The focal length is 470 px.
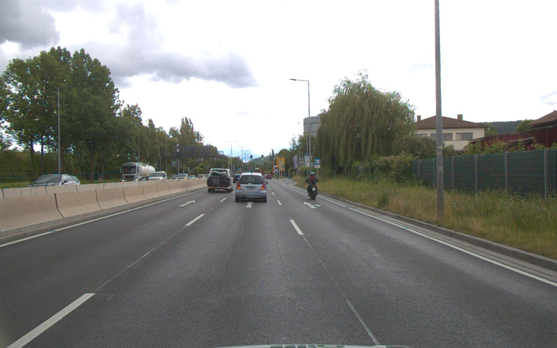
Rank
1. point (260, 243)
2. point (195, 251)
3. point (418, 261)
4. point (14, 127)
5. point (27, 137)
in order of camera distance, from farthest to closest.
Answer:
point (27, 137), point (14, 127), point (260, 243), point (195, 251), point (418, 261)

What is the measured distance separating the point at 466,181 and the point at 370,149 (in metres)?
29.7

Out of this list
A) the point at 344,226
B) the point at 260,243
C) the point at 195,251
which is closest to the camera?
the point at 195,251

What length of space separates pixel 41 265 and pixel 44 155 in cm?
7441

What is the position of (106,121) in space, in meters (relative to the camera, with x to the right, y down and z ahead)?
(-23.44, -6.26, 62.20)

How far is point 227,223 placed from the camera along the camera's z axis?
49.5ft

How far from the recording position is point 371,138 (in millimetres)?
51097

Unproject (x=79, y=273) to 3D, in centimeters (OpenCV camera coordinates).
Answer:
(-311, 149, 716)

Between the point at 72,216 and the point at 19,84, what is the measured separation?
5505cm

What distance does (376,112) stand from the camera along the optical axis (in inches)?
2104

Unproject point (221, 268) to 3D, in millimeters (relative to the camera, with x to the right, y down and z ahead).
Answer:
(-997, 1514, 7611)

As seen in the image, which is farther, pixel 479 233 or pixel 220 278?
pixel 479 233

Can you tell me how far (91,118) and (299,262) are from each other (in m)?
58.3

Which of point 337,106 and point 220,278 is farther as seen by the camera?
point 337,106

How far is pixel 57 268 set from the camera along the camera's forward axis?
7.43 meters

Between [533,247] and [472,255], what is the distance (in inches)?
44.7

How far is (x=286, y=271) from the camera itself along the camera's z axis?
7406mm

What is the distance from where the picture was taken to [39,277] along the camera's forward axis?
6832 millimetres

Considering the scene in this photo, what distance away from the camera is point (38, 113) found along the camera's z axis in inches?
2527

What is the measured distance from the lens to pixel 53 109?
6369cm

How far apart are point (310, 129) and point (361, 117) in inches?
229

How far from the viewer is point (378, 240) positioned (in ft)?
36.6
